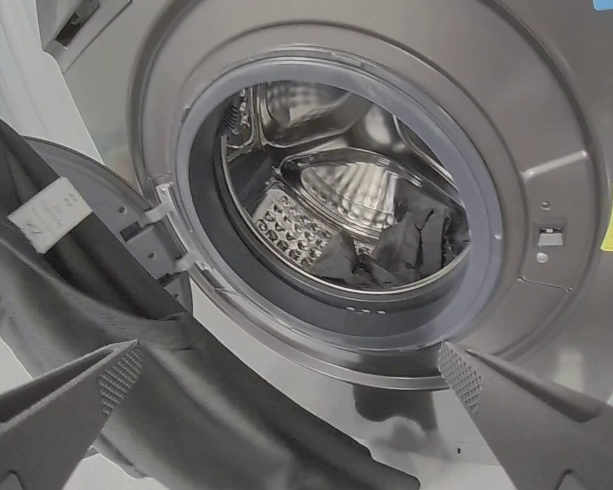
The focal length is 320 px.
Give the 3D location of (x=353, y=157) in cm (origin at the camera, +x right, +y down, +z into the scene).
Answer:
(8.4, -15.1, 54.2)

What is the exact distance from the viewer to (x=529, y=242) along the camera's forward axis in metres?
0.20

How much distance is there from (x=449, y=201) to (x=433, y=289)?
0.24 m

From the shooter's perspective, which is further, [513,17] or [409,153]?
[409,153]

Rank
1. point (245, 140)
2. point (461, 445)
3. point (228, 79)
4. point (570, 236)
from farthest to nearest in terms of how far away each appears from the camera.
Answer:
point (245, 140) > point (461, 445) > point (228, 79) > point (570, 236)

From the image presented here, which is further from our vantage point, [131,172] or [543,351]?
[131,172]

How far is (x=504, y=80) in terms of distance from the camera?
147mm

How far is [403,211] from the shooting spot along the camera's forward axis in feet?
1.98

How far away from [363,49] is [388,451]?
1.969 feet

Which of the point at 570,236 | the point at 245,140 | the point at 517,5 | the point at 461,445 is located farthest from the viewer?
the point at 245,140

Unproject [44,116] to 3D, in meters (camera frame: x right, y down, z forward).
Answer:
(-1.383, -0.625, 1.269)

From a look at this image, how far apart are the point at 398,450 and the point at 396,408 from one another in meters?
0.15

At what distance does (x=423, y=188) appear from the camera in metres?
0.53

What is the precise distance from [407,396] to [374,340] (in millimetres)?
122

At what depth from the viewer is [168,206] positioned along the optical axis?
0.36 m

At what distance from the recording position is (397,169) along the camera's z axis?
0.52 m

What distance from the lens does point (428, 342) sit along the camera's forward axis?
0.31 metres

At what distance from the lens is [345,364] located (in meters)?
0.41

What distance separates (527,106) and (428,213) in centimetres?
40.9

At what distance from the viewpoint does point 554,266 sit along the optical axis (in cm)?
20.1

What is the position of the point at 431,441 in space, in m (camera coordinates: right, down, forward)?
(0.187, 0.300, 0.442)

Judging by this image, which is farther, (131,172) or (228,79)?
(131,172)

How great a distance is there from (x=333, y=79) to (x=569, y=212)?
0.18m
